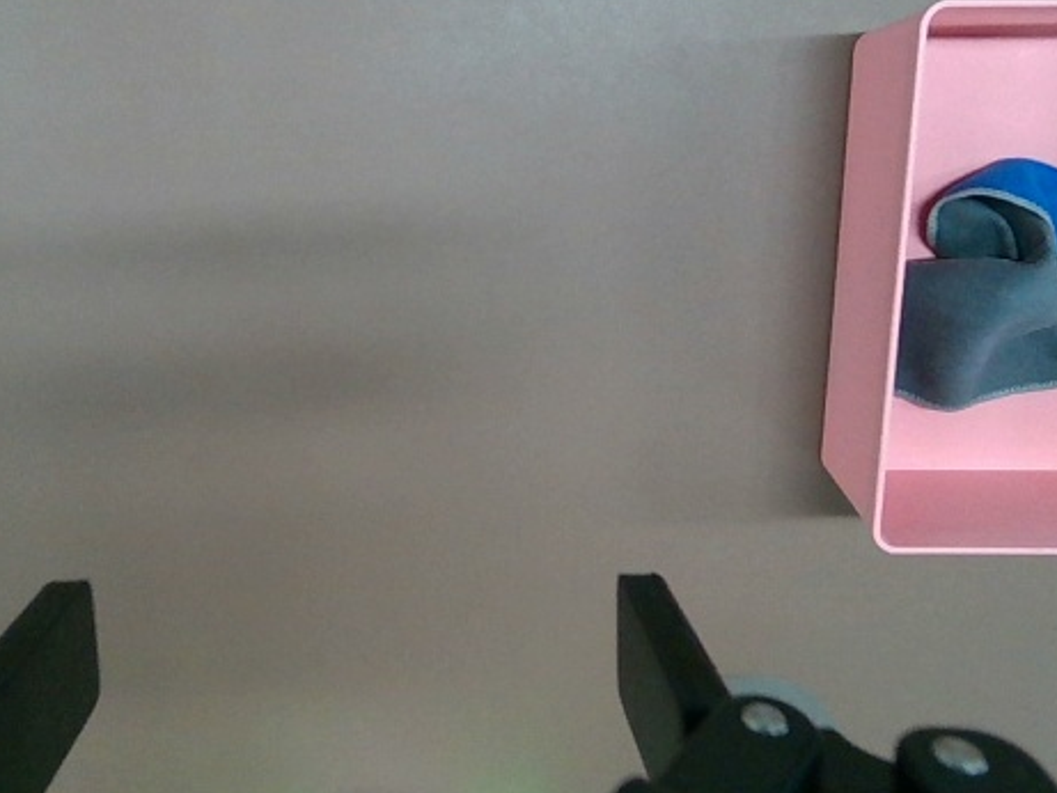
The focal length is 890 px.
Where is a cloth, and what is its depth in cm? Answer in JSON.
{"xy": [1032, 296], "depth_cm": 54.7}
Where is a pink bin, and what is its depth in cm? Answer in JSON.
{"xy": [966, 85], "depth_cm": 57.3}
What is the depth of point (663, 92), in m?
0.58
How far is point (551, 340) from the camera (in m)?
0.61
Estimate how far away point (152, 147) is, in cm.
60.0
